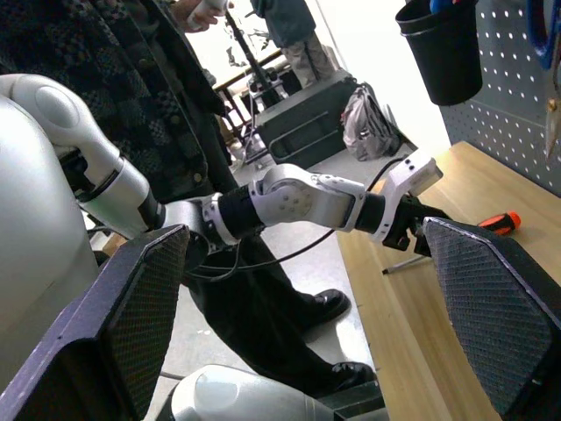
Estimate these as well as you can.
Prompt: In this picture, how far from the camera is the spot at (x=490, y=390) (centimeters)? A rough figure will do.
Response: 7 centimetres

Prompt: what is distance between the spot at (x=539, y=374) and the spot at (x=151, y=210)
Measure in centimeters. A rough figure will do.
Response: 36 centimetres

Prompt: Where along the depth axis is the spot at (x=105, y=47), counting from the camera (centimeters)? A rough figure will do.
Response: 55 centimetres

